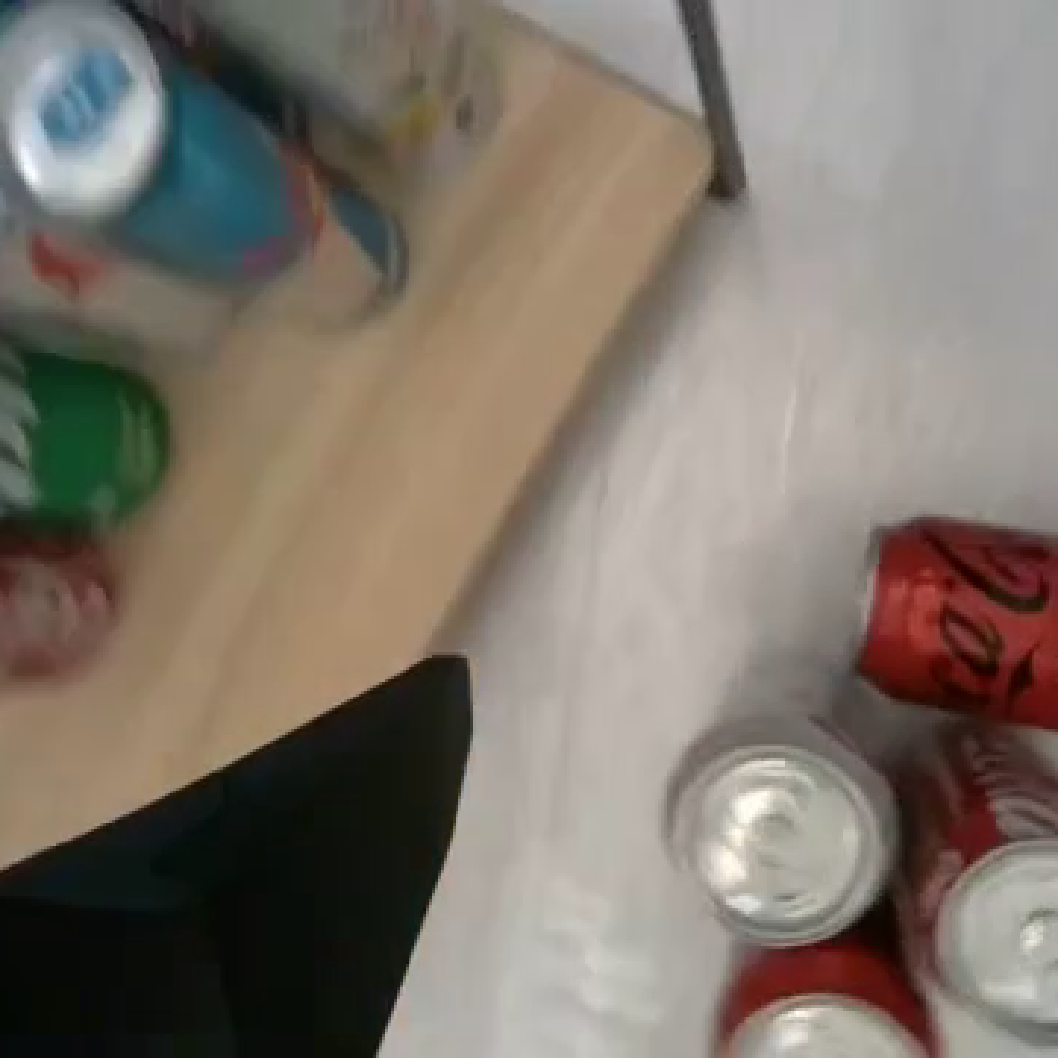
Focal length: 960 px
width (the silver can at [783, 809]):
6.1 cm
